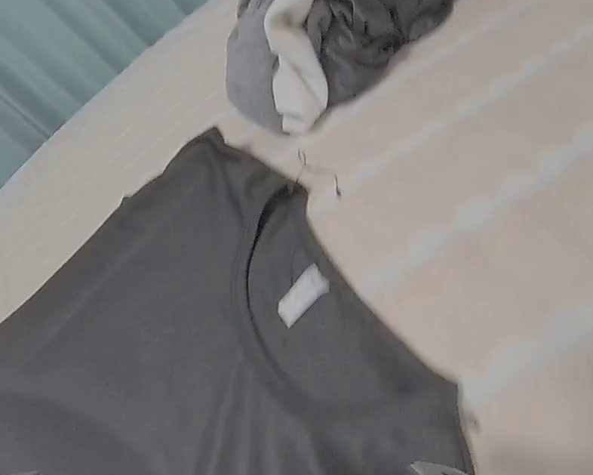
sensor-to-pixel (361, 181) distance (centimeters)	26.3
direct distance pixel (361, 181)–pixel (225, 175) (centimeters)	11.7
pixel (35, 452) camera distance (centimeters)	24.4
